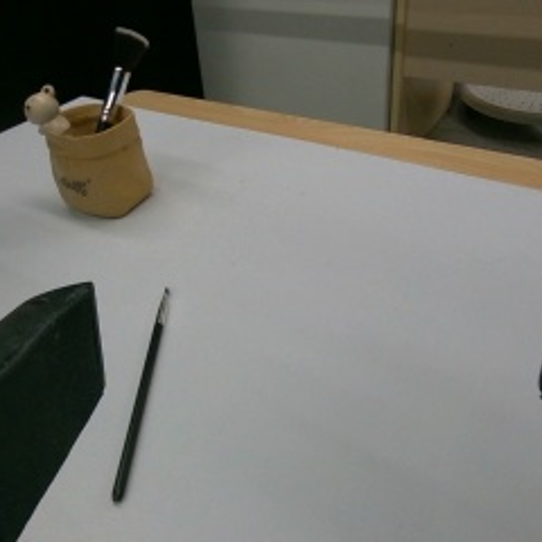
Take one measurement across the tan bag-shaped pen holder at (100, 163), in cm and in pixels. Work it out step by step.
Actual size ≈ 10.2 cm
Opposite edges: (83, 107), (114, 216)
Apparent size = √((114 − 83)² + (216 − 107)²) = 113 px
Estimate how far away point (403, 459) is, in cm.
23.2
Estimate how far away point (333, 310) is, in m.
0.314
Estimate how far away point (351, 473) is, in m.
0.229
